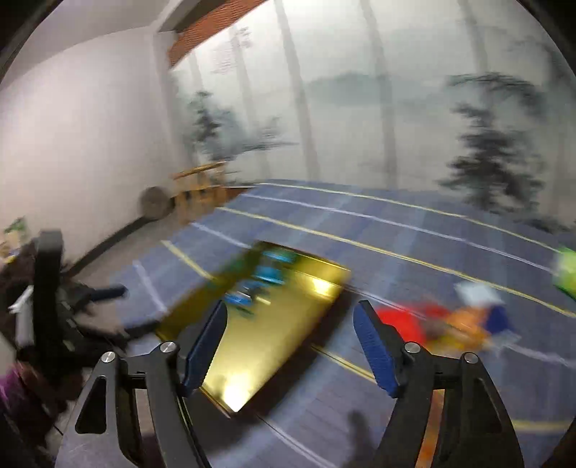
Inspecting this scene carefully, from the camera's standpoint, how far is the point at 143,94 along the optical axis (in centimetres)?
200.3

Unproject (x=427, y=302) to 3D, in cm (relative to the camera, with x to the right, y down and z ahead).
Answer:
(19.6, 8.2, 26.4)

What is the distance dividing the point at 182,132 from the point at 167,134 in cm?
24.0

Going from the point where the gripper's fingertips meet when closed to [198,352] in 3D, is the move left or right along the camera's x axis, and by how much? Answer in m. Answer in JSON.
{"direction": "left", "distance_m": 0.037}

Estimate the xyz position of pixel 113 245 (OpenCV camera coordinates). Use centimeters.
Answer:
(-244.4, 1.6, 238.9)

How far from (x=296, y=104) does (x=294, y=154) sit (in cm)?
33.5

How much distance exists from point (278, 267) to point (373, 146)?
0.945 metres

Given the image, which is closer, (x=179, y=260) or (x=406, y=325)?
(x=406, y=325)

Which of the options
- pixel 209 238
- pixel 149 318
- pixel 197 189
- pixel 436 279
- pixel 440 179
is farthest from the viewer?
pixel 197 189

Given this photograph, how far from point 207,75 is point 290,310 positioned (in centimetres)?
195.9

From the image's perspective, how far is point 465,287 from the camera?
0.246 m

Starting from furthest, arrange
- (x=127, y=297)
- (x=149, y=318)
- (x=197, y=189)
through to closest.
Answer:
(x=197, y=189), (x=127, y=297), (x=149, y=318)

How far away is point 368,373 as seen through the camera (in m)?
0.205

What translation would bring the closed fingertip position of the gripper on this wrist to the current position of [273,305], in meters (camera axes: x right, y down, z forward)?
(-0.024, 0.054, 0.189)

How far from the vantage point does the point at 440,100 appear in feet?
2.107

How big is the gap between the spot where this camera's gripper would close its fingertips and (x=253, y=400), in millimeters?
160

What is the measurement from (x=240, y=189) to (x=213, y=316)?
1.976 m

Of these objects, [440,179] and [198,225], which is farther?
[440,179]

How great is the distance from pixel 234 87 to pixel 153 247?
4.646 feet

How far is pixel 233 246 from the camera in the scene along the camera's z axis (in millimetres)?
481

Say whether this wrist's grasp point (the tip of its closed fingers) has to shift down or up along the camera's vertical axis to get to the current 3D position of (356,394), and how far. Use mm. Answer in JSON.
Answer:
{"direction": "down", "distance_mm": 123}

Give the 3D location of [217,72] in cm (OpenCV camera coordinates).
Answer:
(-56.8, -136.5, 130.5)

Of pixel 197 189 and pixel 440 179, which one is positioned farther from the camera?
pixel 197 189

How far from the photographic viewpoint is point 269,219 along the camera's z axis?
56.1 centimetres

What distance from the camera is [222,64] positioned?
1239 millimetres

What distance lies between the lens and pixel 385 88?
779mm

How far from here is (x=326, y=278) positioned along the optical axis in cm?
33.3
